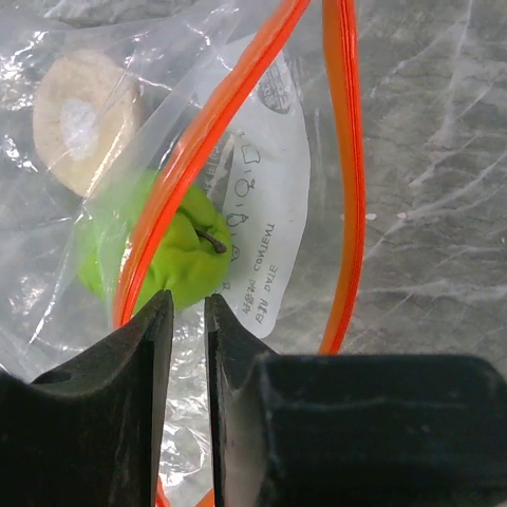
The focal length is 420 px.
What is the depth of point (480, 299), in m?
0.17
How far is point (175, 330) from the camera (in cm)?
22.8
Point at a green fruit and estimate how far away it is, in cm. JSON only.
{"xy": [190, 263], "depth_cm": 17.3}
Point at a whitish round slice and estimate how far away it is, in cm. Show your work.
Location: (87, 118)
Edges: (44, 162), (119, 68)
Size in the image = √((119 − 44)² + (162 − 68)²) = 120 px
True size ≈ 6.6 cm
Distance = focal length × true size / size in the image = 420 × 6.6 / 120 = 23.1 cm
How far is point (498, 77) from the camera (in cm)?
17.5
